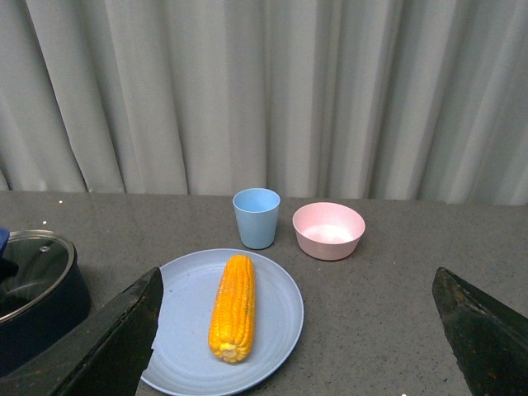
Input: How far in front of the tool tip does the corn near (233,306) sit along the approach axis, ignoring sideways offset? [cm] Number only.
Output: 19.6
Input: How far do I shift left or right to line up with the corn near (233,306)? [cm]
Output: 4.5 left
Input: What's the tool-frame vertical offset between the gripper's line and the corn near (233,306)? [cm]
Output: 23.0 down
